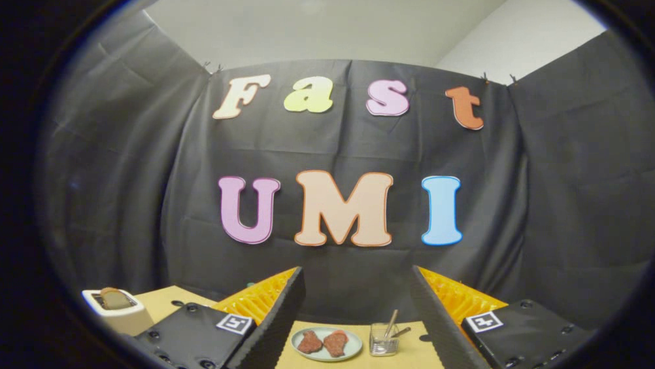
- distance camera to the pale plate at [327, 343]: 446 mm
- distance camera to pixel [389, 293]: 692 mm
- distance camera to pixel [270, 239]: 788 mm
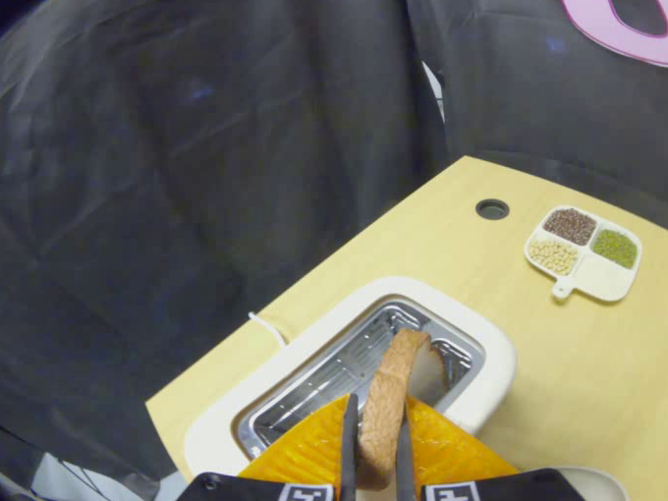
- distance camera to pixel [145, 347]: 581 mm
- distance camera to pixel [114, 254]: 486 mm
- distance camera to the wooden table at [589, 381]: 220 mm
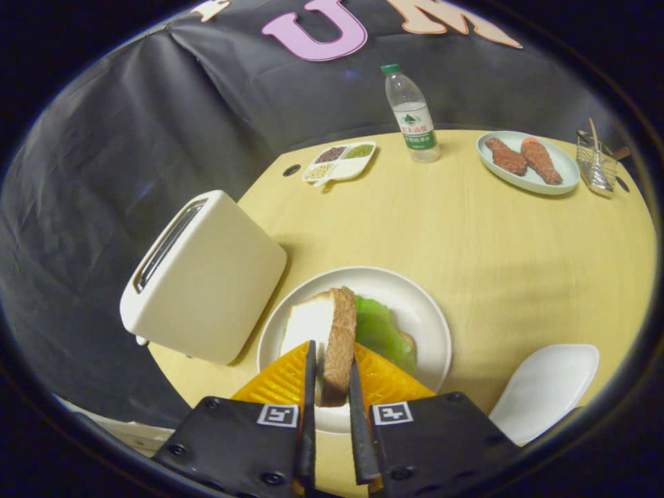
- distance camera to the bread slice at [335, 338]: 114 mm
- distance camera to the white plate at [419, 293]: 214 mm
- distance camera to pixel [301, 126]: 674 mm
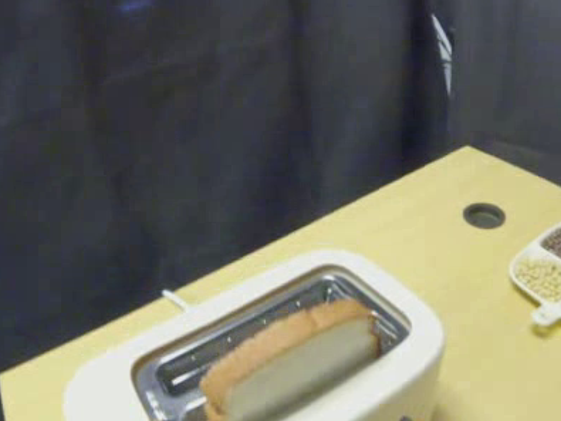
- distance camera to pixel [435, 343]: 210 mm
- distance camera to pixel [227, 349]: 238 mm
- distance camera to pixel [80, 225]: 653 mm
